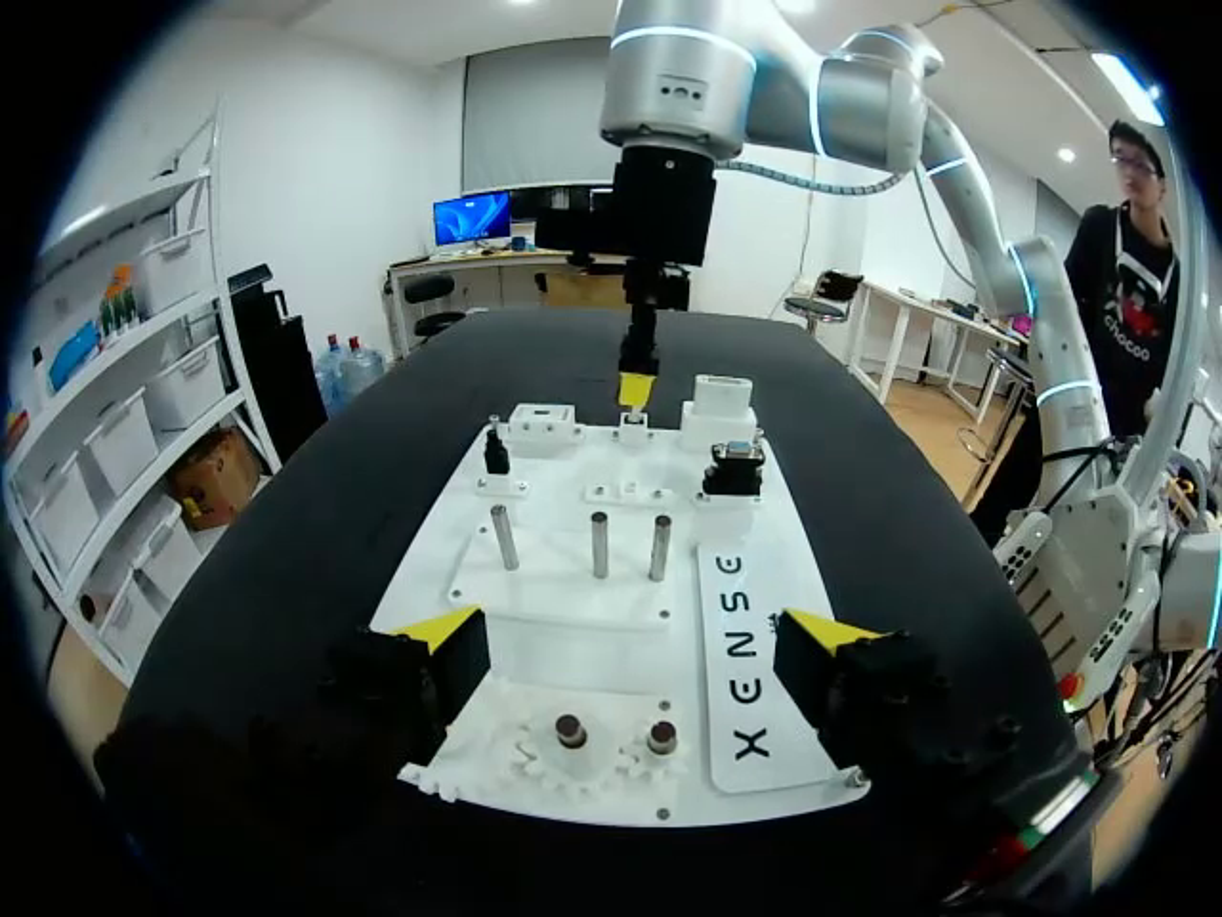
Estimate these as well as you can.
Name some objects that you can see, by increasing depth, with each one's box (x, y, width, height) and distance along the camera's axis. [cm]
white plastic gear: [516, 714, 110, 85]; 12.3 cm
white plastic gear: [622, 718, 69, 65]; 12.9 cm
metal peg: [649, 516, 23, 67]; 19.2 cm
metal peg: [491, 504, 28, 67]; 19.5 cm
white assembly board: [370, 405, 499, 422]; 19.5 cm
metal peg: [592, 512, 17, 67]; 19.9 cm
black connector: [703, 441, 63, 56]; 25.2 cm
black chair: [785, 271, 78, 65]; 193.9 cm
black chair: [403, 273, 61, 73]; 194.1 cm
computer monitor: [433, 191, 79, 55]; 243.8 cm

